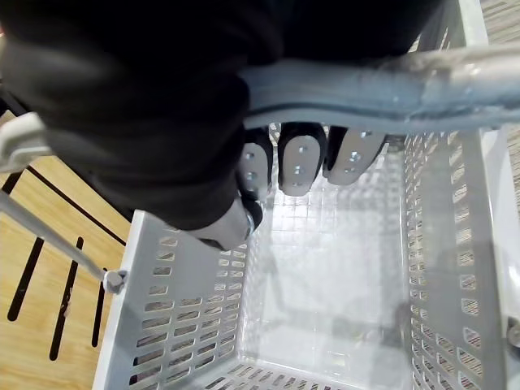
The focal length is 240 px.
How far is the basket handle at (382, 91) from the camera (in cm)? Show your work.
Real span ≈ 1.7 cm
Edges: (380, 65), (386, 132)
Span in pixels = √((386 - 380)² + (132 - 65)²) = 67 px
Depth = focal length × real span / span in pixels = 240 × 1.7 / 67 = 6.1 cm
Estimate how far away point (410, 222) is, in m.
0.275
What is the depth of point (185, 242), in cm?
24.6
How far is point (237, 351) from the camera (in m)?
0.330
